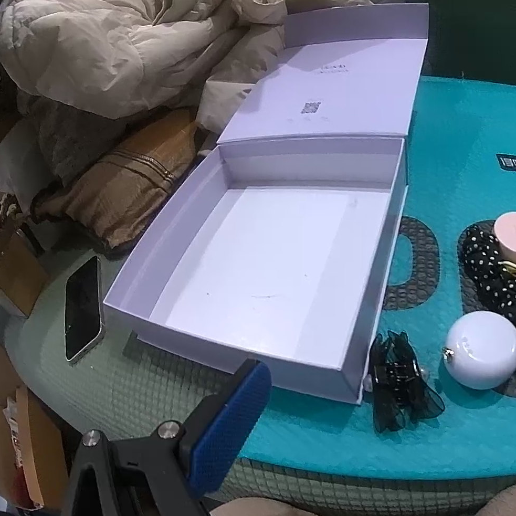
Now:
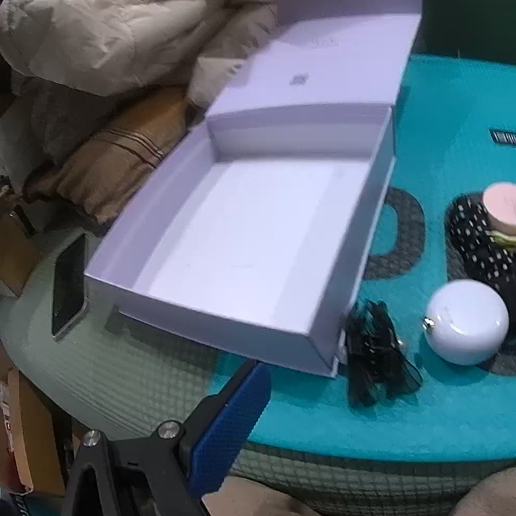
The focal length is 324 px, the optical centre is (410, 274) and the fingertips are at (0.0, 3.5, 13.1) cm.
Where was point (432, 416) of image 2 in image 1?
[453, 437]
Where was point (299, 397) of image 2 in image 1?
[328, 424]
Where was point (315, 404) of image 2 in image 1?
[343, 430]
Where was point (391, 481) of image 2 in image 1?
[414, 497]
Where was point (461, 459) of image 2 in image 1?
[480, 476]
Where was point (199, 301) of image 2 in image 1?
[223, 334]
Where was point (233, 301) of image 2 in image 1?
[259, 334]
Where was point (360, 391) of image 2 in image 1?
[386, 417]
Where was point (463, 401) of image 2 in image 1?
[481, 423]
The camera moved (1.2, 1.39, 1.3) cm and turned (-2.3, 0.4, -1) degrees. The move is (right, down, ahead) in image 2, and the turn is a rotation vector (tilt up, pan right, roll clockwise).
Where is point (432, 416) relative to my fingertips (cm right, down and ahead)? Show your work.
Match in image 1: (453, 437)
Lens distortion: too large to triangulate
Estimated depth ~ 19.4 cm
Right of the camera ~ 1.4 cm
Down from the camera ~ 9.2 cm
From the fingertips = (right, down, depth) - fingertips = (1.4, 9.2, 19.4) - (0.0, 3.5, 13.1) = (1.4, 5.7, 6.3) cm
Is that point where the fingertips would close? no
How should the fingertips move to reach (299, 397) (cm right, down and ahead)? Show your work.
Match in image 1: (328, 424)
Lens distortion: large, but it has little effect on this depth
Corrected for the turn = (328, 424) rotated by (2.3, -0.4, 1) degrees = (325, 407)
Disparity in x = 325 - 299 = 26 px
Pixels from centre = 325 - 410 = -85 px
Depth = (focal length * move right - pixels from centre * move ahead) / disparity = (324 * 1.2 - (-85) * 1.3) / 26 = (388.8 - (-110.5)) / 26 = 499.3 / 26 = 19.2 cm
Right of the camera ~ -7.2 cm
Down from the camera ~ 8.1 cm
From the fingertips = (right, down, depth) - fingertips = (-7.2, 8.1, 19.2) - (0.0, 3.5, 13.1) = (-7.2, 4.6, 6.1) cm
Is that point where the fingertips would close? no
